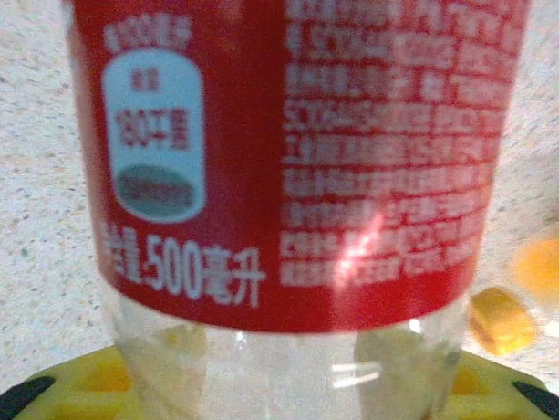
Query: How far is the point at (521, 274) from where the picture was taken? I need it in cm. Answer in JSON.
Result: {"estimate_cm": 20.2}
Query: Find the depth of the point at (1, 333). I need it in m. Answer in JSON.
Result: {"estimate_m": 0.204}
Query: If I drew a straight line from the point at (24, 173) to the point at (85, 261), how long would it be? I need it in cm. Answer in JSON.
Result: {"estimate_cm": 6.5}
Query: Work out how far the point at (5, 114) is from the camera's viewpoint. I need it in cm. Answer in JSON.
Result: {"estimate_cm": 20.9}
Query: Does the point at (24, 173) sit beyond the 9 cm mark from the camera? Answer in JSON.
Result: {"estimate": true}
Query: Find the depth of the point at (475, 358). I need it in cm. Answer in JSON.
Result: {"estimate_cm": 7.1}
